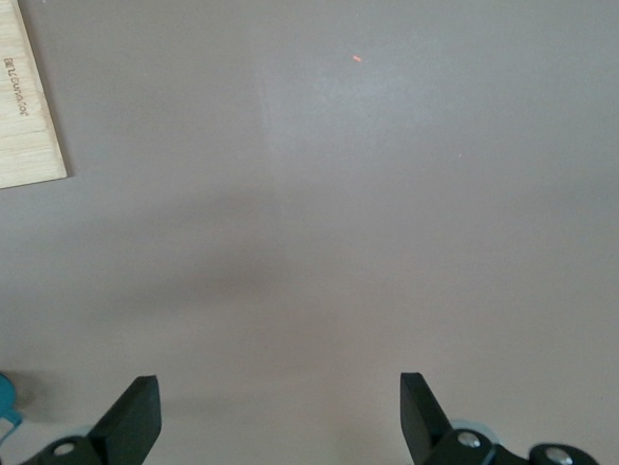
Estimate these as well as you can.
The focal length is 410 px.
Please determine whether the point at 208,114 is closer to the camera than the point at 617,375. yes
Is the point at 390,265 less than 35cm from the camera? no
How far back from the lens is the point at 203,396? 63.5cm
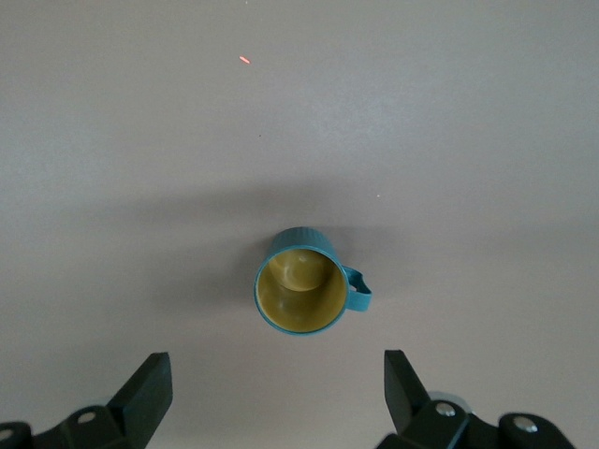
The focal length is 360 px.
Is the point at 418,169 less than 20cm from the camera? no
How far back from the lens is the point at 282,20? 35.0cm
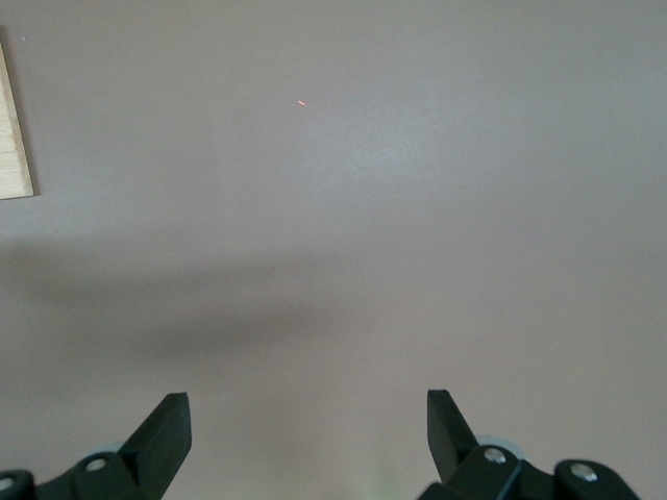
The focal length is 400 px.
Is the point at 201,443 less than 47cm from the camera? no
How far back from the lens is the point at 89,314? 62.6cm
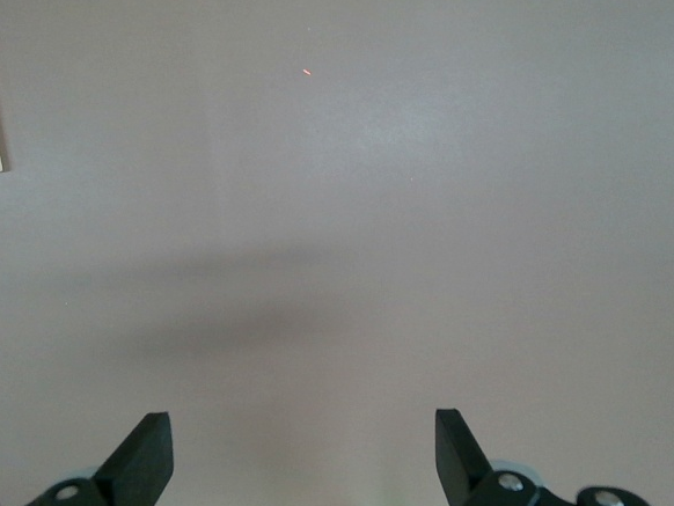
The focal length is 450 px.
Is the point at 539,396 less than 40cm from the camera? no
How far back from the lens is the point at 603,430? 67.0cm
